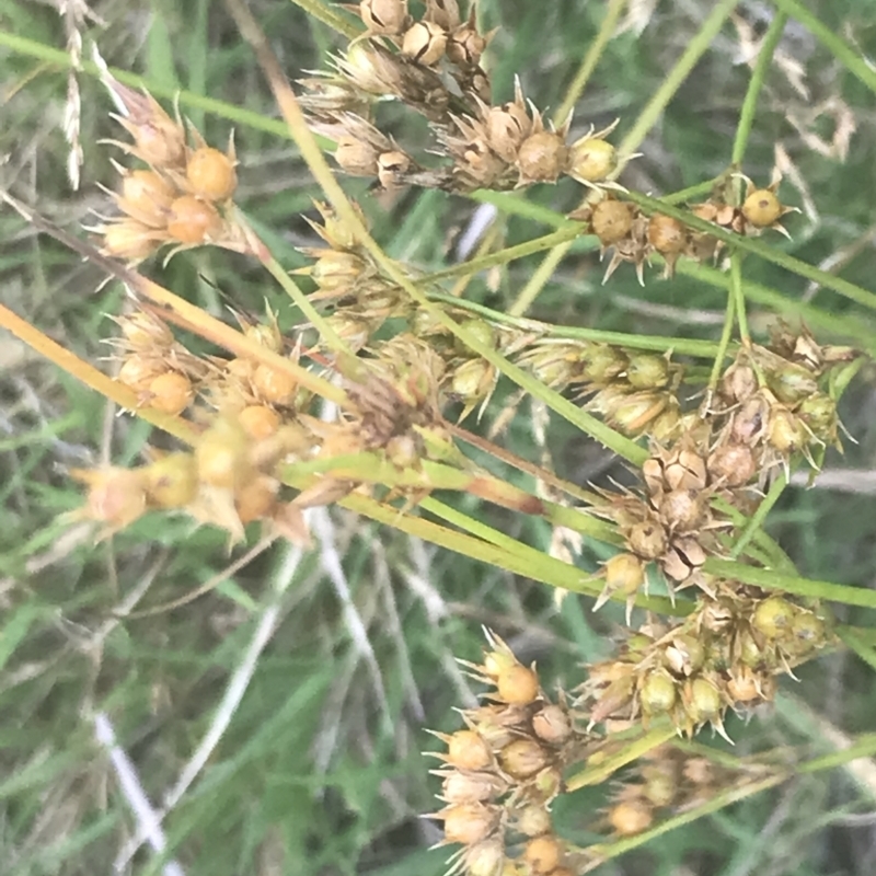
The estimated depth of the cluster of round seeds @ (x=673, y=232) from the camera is one hundred fifteen millimetres.
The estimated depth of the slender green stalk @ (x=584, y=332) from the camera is one hundred thirteen millimetres.
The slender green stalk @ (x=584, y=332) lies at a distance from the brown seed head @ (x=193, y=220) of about thirty millimetres.
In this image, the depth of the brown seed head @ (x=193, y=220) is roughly ninety-eight millimetres.
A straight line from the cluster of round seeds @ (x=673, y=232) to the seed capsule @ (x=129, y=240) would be thirty-nine millimetres long.
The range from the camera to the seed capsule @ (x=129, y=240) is one hundred millimetres.
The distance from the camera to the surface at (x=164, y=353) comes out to one hundred five millimetres.
